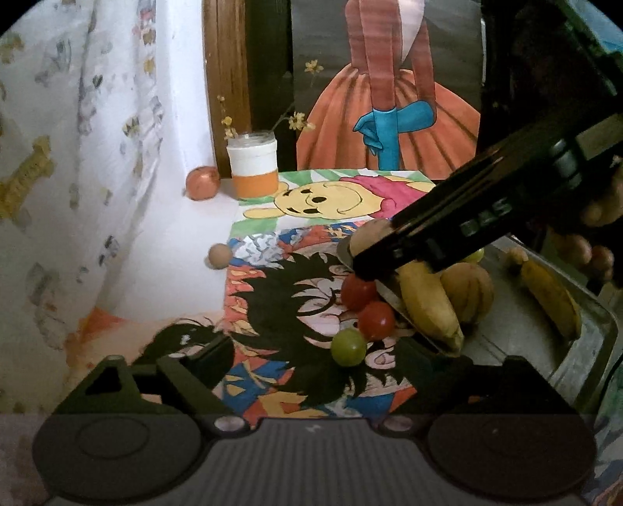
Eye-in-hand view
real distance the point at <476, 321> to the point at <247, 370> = 18 cm
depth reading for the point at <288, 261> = 31 cm
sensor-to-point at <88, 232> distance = 19 cm
